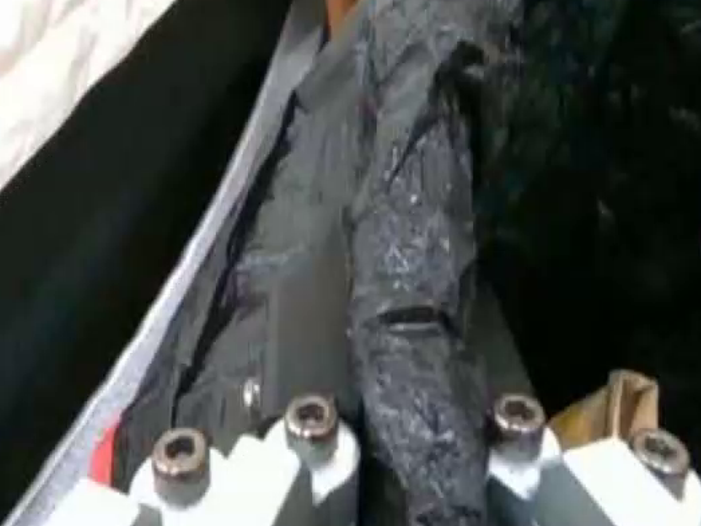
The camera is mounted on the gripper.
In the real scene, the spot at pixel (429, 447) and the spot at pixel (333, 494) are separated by 0.014 meters, point to point.
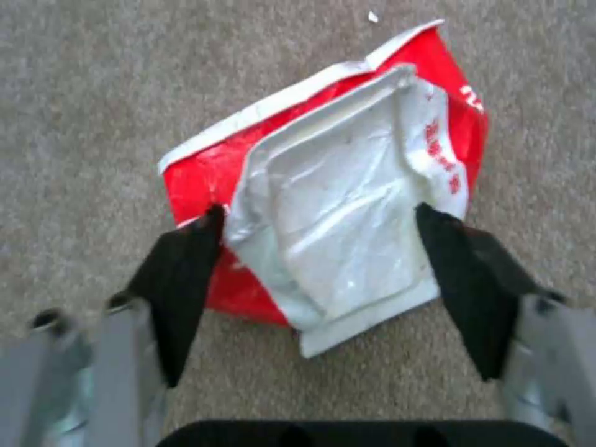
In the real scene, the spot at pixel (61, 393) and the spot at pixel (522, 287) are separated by 0.111 meters, point to point.
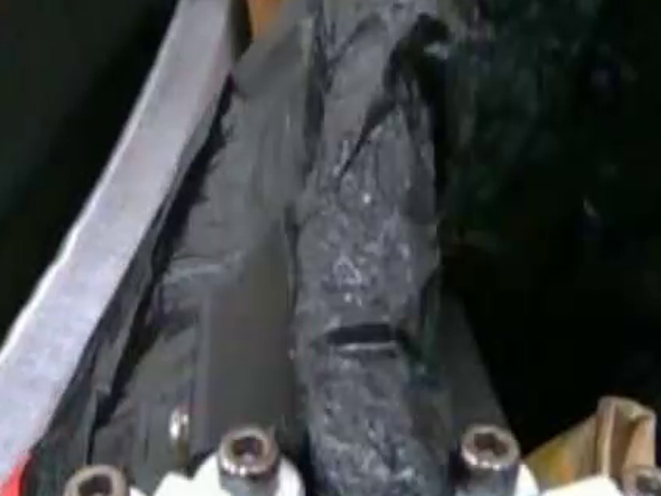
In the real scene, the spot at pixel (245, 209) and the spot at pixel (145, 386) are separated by 0.027 meters, point to point.
